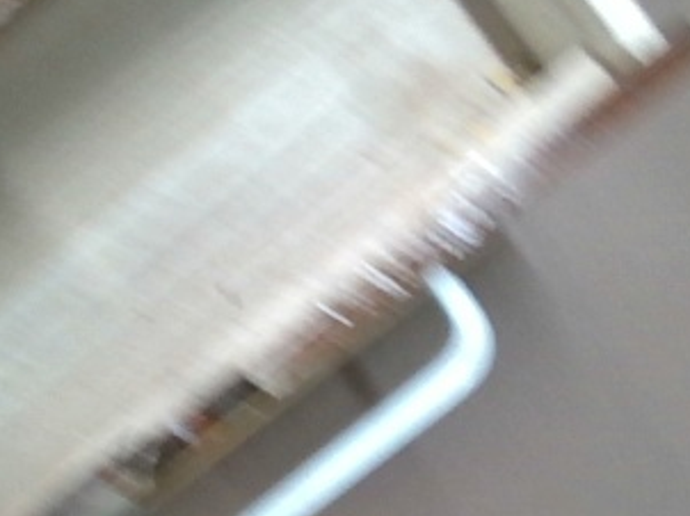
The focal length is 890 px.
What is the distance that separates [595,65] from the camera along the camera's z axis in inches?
10.16

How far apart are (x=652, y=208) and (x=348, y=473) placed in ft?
0.765

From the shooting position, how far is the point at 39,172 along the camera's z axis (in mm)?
287

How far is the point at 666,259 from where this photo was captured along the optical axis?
16.39 inches

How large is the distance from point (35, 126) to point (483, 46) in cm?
14.6

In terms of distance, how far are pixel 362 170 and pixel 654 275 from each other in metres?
0.190

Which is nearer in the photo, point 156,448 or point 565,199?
point 156,448

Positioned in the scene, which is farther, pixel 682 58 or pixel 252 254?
pixel 252 254

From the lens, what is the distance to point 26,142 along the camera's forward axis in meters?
0.288

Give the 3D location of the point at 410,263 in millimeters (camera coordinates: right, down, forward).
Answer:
(16, 2, 222)

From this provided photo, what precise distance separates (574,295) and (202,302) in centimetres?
19.9

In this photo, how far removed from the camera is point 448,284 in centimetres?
26.1

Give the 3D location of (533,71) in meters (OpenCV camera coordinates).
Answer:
(0.060, -0.059, 0.295)

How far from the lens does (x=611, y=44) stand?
251 mm

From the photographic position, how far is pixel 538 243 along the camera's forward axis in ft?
1.362

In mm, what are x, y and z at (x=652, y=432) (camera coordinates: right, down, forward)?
(143, 82, 407)

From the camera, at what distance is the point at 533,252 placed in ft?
1.360

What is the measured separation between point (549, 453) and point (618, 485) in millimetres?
36

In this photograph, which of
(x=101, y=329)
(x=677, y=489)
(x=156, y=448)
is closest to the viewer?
(x=156, y=448)

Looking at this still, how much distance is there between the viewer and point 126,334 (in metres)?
0.282

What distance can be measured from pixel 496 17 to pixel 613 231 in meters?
0.156

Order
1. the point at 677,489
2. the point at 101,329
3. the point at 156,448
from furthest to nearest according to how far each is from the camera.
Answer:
the point at 677,489 > the point at 101,329 > the point at 156,448
